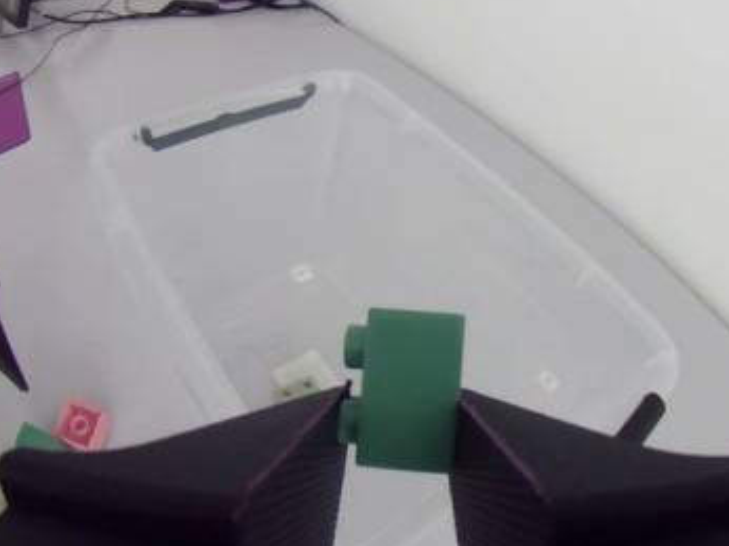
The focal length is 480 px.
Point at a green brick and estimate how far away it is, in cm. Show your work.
Position in the image: (405, 388)
Opposite edges: (394, 468), (406, 310)
Apparent size = √((406 − 394)² + (468 − 310)²) = 158 px
True size ≈ 3.4 cm
Distance = focal length × true size / apparent size = 480 × 3.4 / 158 = 10.3 cm
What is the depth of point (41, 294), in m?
0.334
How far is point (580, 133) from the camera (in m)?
0.564
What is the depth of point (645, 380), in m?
0.206
